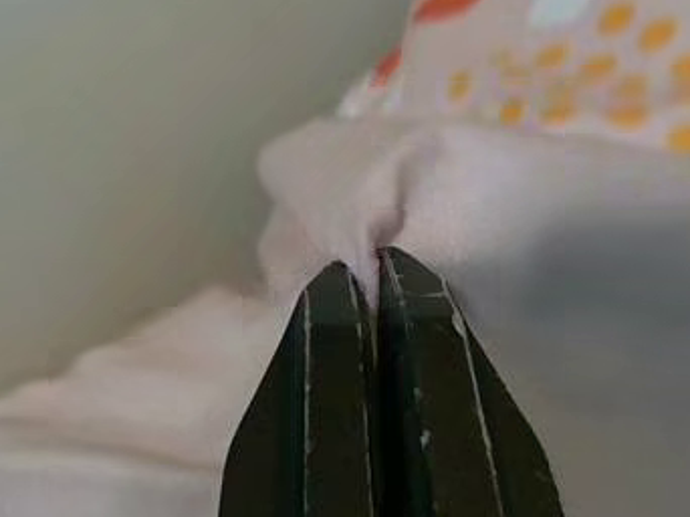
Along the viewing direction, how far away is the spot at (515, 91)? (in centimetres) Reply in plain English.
It's roughly 16.5 cm from the lens.
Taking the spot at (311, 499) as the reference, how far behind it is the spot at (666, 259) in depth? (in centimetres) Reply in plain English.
About 3.8 cm further away.
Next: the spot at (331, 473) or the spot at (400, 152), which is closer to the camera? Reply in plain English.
The spot at (331, 473).
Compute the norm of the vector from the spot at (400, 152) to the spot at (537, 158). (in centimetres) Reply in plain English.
Roughly 2.1 cm in a straight line.
